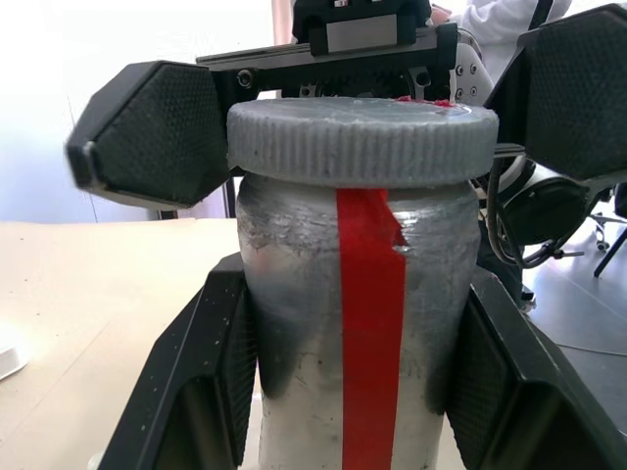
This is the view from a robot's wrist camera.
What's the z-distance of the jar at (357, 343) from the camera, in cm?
6 centimetres
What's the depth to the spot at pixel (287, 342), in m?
0.07 metres
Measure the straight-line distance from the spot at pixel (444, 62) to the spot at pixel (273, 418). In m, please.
0.10 metres
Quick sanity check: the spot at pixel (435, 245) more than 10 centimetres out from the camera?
no
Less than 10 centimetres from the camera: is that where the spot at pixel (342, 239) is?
yes
